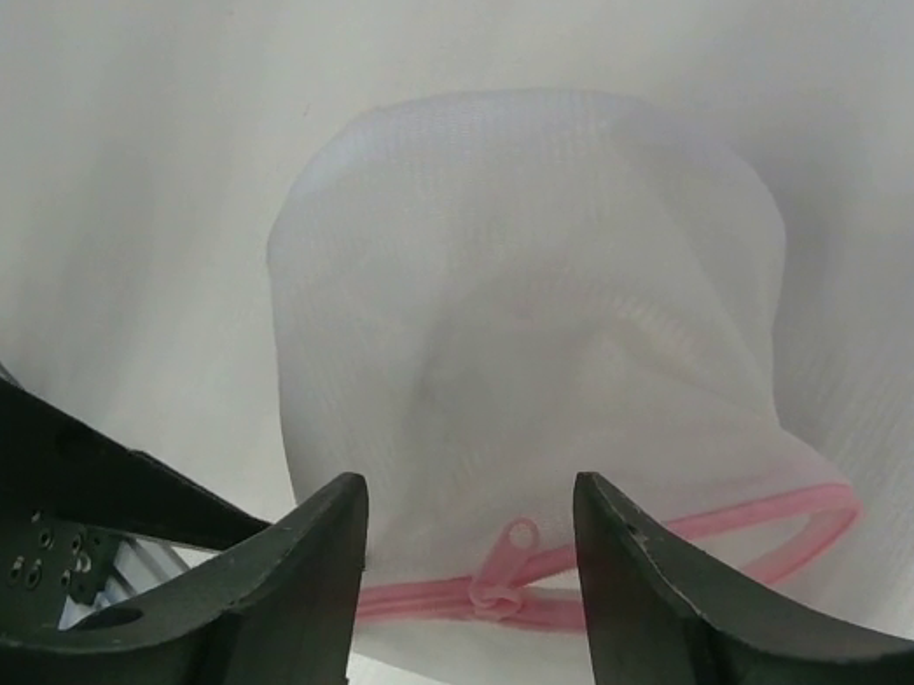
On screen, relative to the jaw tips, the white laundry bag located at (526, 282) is higher.
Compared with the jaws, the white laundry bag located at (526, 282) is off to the right.
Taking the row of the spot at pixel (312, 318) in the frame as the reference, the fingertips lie below it.
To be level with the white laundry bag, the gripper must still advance 2.3in.
